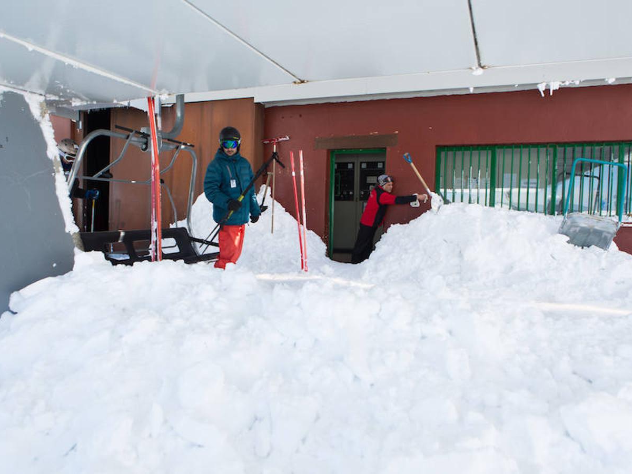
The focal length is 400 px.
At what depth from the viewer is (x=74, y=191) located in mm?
3853

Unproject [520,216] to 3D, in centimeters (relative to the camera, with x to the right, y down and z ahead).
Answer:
(256, -25, 508)

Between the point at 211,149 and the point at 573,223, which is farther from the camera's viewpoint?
the point at 211,149

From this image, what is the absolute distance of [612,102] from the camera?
217 inches

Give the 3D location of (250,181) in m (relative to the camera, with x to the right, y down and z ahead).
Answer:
(-0.64, -0.54, 3.98)

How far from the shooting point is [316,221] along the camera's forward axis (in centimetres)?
681

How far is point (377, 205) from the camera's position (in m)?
6.22

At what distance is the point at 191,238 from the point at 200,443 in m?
3.13

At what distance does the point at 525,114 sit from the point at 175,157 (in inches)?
190

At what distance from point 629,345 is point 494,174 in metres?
4.67

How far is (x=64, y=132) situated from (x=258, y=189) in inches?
166

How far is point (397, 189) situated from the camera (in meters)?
6.41

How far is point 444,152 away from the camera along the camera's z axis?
20.6 ft

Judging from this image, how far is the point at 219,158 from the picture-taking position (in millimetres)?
3949

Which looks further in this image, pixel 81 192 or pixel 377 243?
pixel 377 243

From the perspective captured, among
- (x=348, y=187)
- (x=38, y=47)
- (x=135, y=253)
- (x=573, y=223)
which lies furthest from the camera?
(x=348, y=187)

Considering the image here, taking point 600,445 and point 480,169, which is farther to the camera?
point 480,169

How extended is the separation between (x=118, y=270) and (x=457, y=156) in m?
5.35

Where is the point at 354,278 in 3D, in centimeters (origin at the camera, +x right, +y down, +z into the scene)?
(46, 51, 491)

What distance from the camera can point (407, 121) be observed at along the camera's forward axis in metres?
6.28

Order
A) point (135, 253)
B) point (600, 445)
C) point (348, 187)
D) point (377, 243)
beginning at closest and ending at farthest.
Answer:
point (600, 445)
point (135, 253)
point (377, 243)
point (348, 187)

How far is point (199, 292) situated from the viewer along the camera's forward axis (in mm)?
2175

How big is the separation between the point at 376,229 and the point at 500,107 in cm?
257
